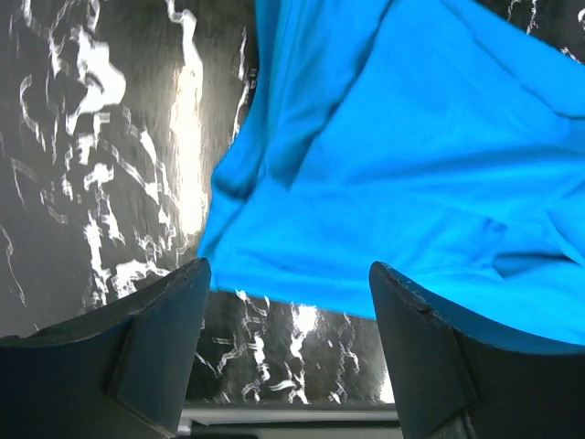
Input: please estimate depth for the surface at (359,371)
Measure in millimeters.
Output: 341 mm
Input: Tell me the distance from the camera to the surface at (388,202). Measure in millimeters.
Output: 250 mm
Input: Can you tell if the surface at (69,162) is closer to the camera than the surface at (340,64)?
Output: No
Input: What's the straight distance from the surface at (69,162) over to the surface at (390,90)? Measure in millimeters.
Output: 208 mm
